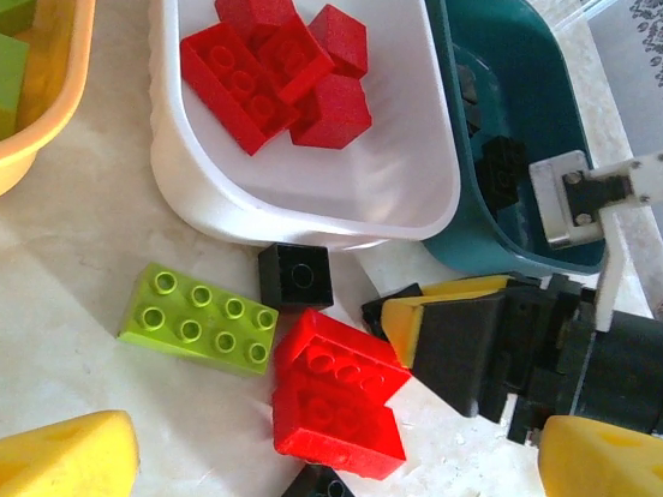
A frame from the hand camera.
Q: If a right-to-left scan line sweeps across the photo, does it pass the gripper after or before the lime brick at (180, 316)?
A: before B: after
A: A: before
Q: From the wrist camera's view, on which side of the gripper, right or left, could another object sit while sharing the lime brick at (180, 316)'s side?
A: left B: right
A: A: left
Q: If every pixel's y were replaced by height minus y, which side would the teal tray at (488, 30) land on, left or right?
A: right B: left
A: A: right
